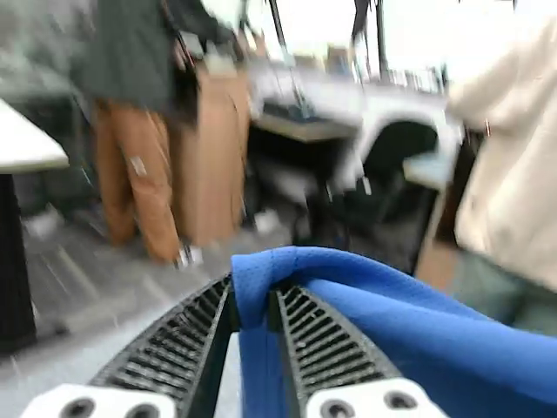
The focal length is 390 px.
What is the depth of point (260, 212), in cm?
241.3
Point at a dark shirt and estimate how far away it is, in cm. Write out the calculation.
Position in the image: (128, 70)
Opposite edges: (87, 55), (171, 55)
Span in the image = 171 - 87 = 84 px
Real span: about 31.0 cm
Depth = focal length * real span / span in the image = 390 * 31.0 / 84 = 143.9 cm
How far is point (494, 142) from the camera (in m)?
0.89
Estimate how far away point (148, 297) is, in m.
1.68
